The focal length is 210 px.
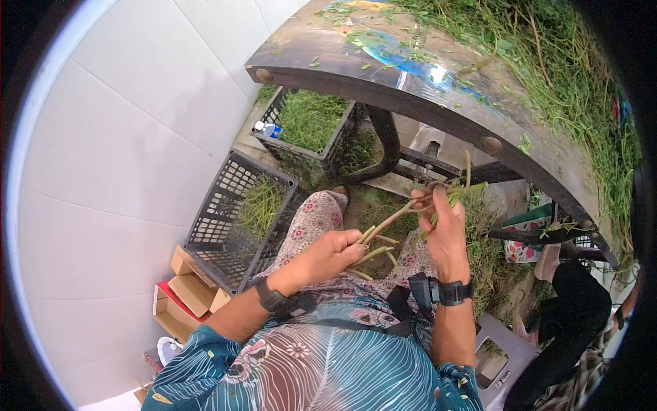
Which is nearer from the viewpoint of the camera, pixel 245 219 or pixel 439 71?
pixel 439 71

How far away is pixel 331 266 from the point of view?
271 mm

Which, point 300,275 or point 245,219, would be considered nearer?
point 300,275

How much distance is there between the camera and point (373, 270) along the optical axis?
2.962ft

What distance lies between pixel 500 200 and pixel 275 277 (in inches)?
45.79

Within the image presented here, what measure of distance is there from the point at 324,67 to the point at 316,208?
310 millimetres

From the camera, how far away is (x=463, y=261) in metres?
0.242

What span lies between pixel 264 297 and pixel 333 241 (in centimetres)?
12.6

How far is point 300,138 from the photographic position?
2.490 ft

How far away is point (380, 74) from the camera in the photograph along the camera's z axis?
8.26 inches

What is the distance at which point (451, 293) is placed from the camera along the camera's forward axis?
0.812 feet

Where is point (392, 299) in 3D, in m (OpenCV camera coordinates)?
(0.124, 0.169, 0.366)

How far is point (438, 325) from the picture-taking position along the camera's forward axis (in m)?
0.259

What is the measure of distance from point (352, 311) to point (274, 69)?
0.382 m

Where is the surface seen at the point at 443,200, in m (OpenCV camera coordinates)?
(0.160, -0.015, 0.259)

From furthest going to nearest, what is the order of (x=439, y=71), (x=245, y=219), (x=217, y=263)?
(x=245, y=219) → (x=217, y=263) → (x=439, y=71)

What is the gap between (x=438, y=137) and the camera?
49.4cm

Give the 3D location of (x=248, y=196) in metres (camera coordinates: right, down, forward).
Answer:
(-0.394, -0.079, 0.997)

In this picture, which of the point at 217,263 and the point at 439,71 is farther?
the point at 217,263

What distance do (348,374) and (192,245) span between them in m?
0.866

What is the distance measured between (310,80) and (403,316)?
1.340ft

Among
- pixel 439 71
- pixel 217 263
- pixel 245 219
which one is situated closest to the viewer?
pixel 439 71

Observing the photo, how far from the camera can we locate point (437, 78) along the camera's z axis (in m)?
0.200
